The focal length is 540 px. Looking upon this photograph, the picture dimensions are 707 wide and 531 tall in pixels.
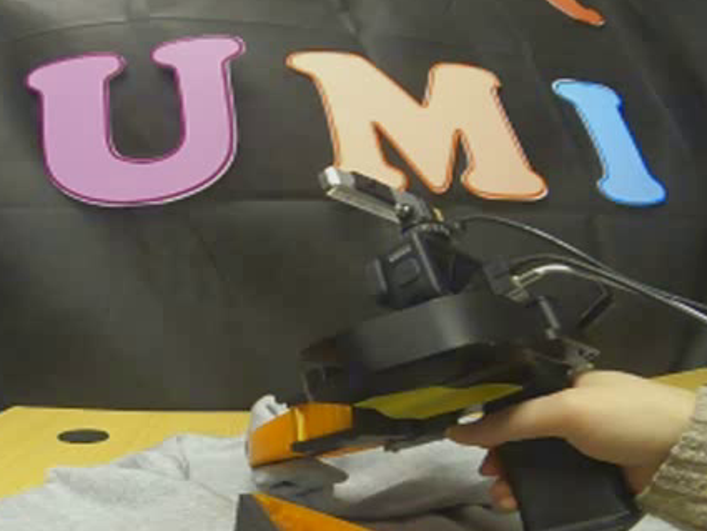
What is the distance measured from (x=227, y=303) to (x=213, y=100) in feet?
1.12

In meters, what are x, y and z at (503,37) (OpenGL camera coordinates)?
(0.330, 0.463, -0.898)

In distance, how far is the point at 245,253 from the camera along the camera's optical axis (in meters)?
0.73

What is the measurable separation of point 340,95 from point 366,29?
0.17m

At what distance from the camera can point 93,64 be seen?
69.0 cm

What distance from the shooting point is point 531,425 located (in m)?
0.20

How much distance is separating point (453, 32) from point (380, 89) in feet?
0.76

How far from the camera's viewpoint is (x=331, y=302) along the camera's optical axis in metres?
0.74

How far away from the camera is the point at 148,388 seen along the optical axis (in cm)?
67.8

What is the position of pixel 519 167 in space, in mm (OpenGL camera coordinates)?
(285, 175, -832)

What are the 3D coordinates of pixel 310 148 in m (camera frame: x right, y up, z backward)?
(-0.054, 0.190, -0.764)

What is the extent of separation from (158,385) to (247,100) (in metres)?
0.49

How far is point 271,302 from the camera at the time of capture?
728 millimetres

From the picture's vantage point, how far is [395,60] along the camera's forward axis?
0.82 m

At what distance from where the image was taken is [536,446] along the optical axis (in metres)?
0.21

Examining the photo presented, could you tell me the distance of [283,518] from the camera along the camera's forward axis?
12.7 cm

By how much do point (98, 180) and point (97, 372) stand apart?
310 millimetres

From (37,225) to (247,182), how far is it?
30.4cm
